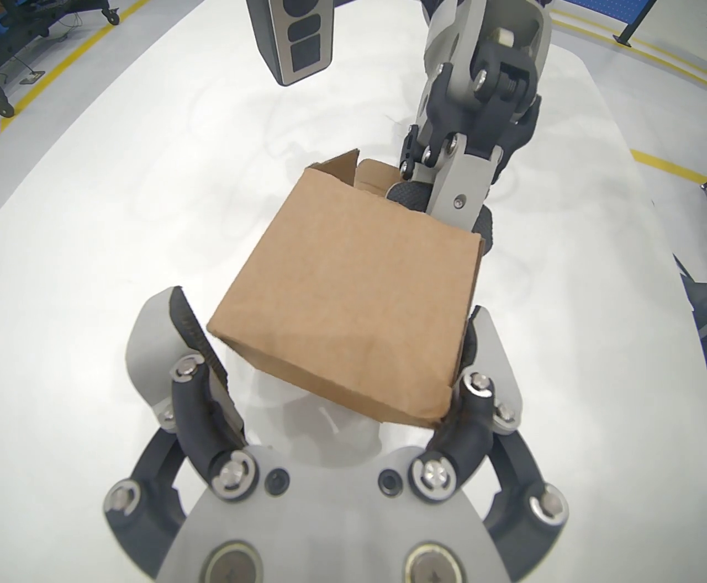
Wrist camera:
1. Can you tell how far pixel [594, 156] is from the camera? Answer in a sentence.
I'd estimate 278 mm.
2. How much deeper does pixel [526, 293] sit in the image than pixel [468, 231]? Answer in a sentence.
Pixel [526, 293] is 79 mm farther back.
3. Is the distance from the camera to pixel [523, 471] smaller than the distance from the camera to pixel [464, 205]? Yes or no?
yes
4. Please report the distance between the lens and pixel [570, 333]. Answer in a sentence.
The depth is 185 mm.
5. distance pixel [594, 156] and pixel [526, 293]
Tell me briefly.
Somewhere around 232 mm.
